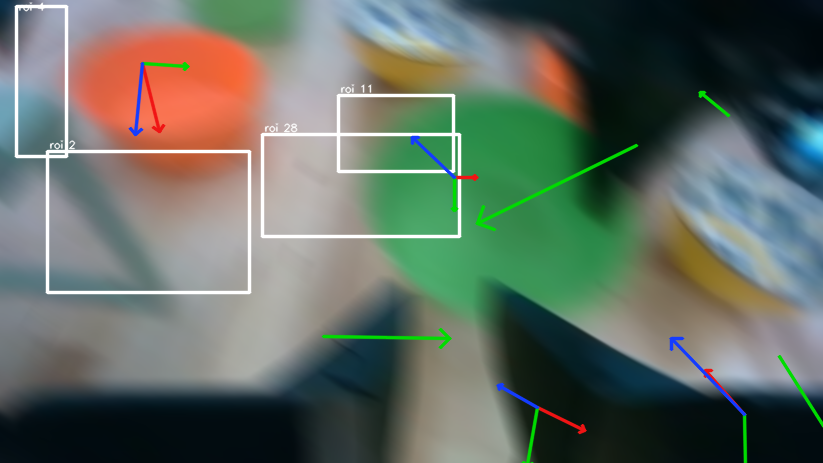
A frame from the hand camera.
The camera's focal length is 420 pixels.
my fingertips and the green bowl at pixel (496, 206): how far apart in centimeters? 11.9
